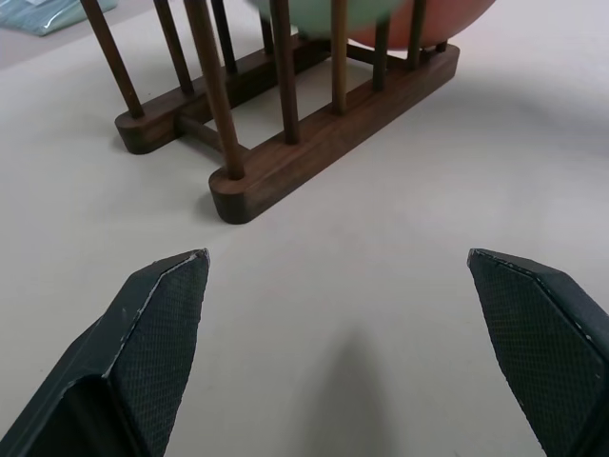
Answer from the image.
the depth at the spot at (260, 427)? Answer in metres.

0.110 m

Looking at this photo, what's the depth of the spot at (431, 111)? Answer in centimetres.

23.7 cm

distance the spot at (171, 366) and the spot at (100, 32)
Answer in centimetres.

19.8 cm

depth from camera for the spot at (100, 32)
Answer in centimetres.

19.7 cm

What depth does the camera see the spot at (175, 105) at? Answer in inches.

9.3 in

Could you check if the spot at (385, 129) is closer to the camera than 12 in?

Yes

